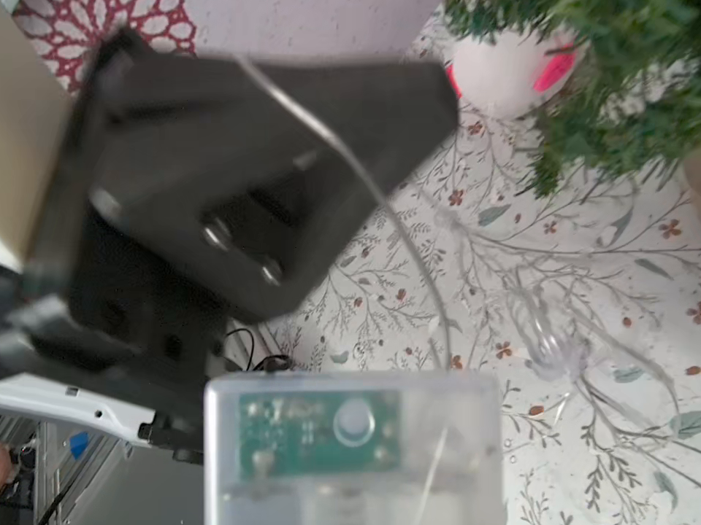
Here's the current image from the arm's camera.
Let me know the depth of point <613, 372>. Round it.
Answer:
0.33 m, roughly.
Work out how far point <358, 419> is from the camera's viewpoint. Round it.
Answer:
0.07 m.
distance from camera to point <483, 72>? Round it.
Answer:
Estimated at 0.45 m.
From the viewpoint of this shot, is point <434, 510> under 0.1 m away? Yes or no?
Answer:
Yes.
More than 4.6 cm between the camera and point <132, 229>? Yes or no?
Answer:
Yes.
